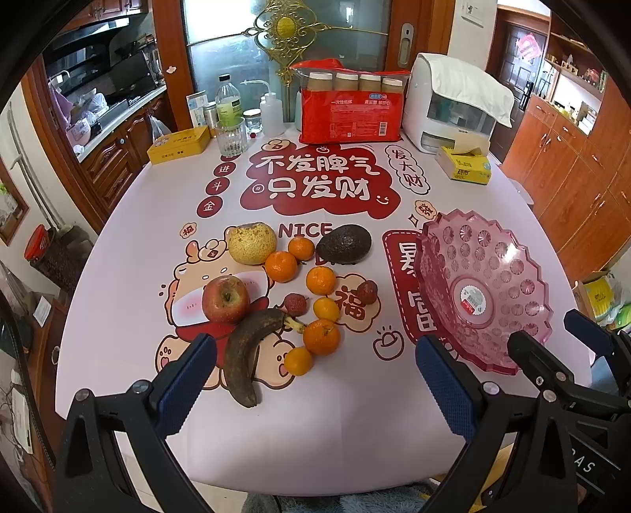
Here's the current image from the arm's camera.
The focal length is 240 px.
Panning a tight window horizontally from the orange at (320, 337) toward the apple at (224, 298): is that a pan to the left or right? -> Left
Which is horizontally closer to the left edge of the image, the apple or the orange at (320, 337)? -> The apple
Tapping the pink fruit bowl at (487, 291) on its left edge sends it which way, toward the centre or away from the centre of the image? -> Away from the centre
